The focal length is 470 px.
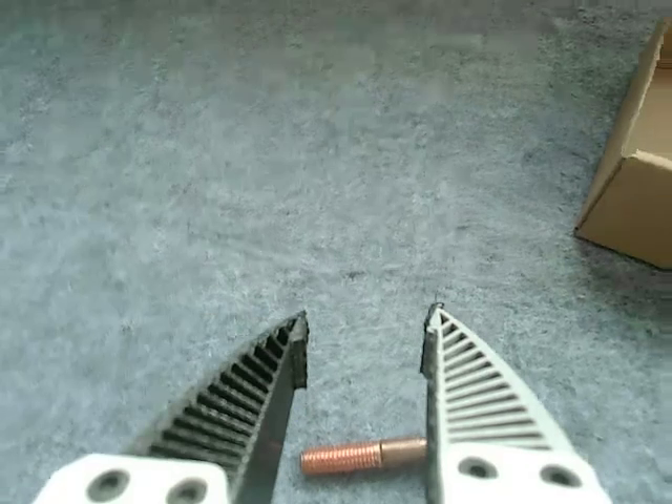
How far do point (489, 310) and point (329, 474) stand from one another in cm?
9.6

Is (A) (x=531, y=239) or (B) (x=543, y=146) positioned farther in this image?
(B) (x=543, y=146)

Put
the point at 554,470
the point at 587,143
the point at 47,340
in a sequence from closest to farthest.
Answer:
1. the point at 554,470
2. the point at 47,340
3. the point at 587,143

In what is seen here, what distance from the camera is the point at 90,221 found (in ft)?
0.84

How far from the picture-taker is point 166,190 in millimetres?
265

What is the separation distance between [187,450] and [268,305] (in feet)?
0.45

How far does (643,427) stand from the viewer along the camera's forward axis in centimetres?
17.8

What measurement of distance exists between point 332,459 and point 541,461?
0.356ft

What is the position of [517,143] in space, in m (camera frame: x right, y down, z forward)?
(0.101, -0.061, 0.266)

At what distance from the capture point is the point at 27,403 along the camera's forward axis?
0.20 metres

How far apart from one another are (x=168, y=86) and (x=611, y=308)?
289 millimetres

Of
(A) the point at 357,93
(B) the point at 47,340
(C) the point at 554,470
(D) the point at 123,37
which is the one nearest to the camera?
(C) the point at 554,470

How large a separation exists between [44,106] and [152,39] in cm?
9.0

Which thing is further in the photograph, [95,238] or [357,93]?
[357,93]

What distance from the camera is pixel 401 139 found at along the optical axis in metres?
0.27

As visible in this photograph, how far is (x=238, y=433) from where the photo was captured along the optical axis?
3.53 inches

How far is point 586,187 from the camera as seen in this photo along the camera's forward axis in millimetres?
246

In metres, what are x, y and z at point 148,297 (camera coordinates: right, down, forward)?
(-0.090, 0.022, 0.227)

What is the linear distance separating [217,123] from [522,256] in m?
0.19

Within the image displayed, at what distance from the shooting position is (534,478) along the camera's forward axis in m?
0.08

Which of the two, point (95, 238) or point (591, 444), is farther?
point (95, 238)

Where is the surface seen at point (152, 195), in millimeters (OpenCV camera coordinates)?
(-102, -31, 263)

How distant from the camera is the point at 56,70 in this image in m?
0.34
